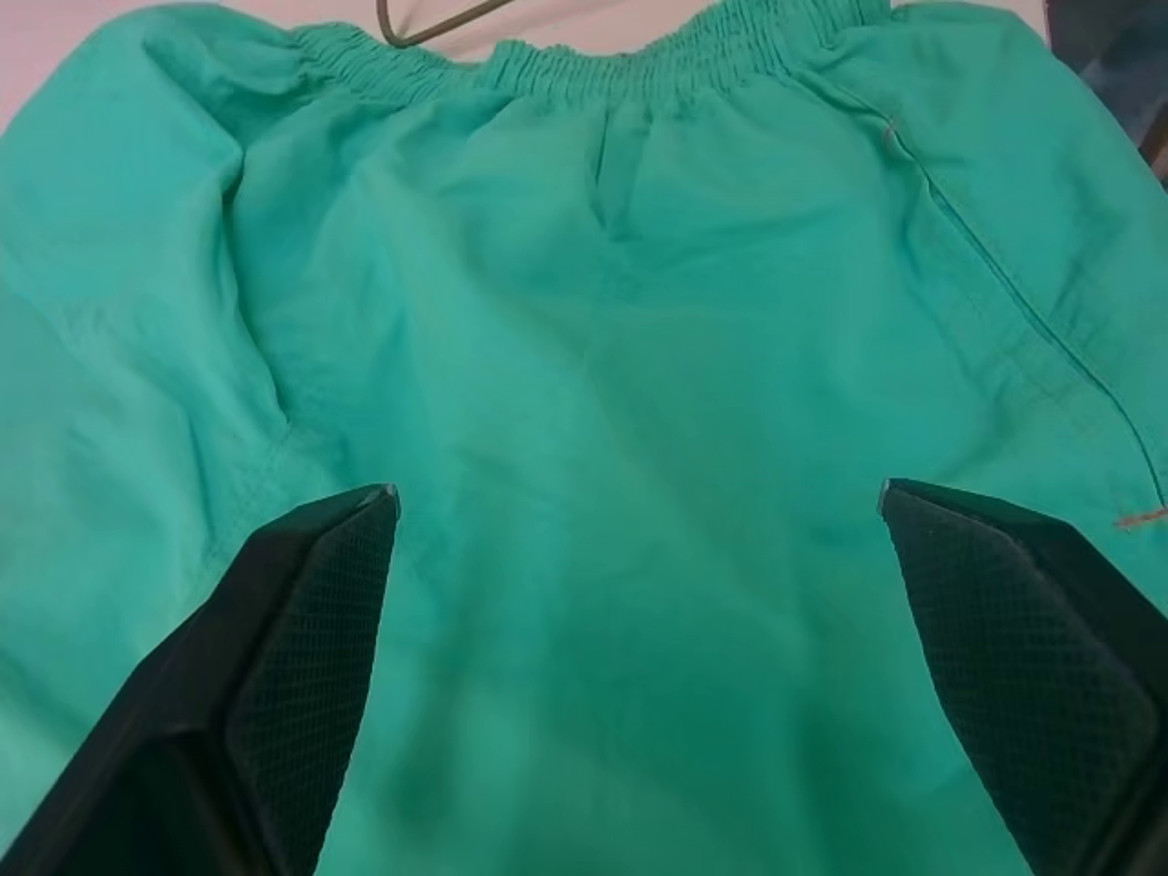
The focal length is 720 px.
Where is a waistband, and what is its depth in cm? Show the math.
Position in the image: (740, 37)
Opposite edges: (327, 72), (830, 42)
Apparent span = √((830 - 327)² + (72 - 42)²) = 504 px
Real span ≈ 17.7 cm
Distance = focal length · real span / apparent span = 720 · 17.7 / 504 = 25.3 cm
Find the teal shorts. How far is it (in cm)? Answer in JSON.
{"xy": [639, 309], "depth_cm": 19.4}
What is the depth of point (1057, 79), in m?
0.189
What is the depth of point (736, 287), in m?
0.194
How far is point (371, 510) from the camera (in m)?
0.095
